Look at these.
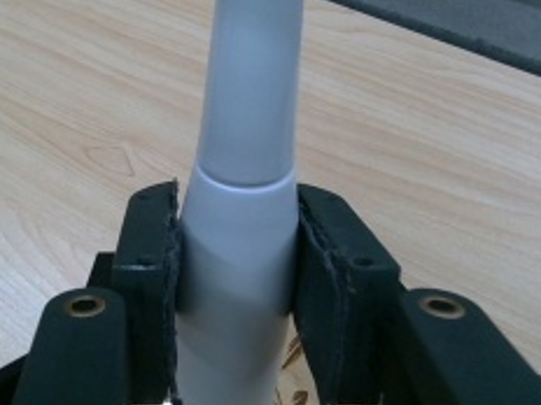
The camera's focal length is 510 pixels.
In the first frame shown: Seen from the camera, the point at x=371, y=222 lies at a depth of 26 centimeters.
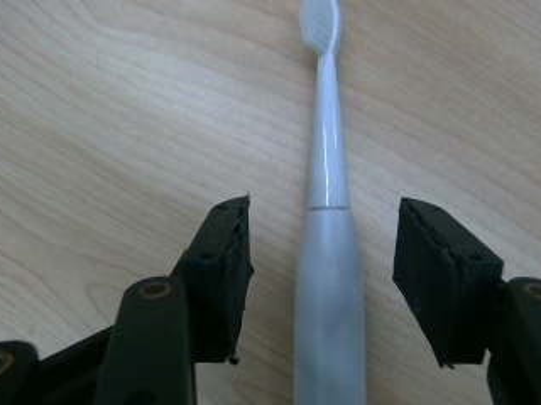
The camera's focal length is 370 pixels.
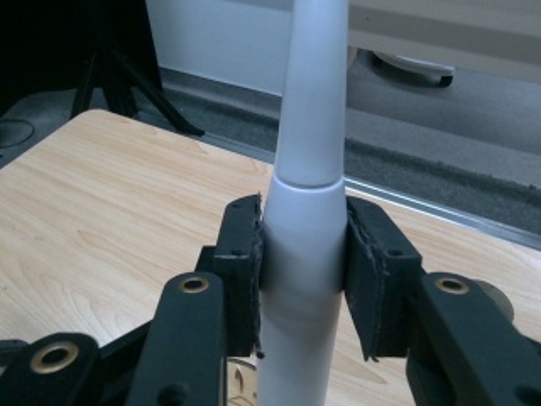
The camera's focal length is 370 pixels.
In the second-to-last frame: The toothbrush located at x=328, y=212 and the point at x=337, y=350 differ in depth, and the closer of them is the point at x=337, y=350.
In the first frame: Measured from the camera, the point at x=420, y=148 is 29 centimeters away.
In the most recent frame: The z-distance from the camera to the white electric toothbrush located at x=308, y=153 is 8 centimeters.
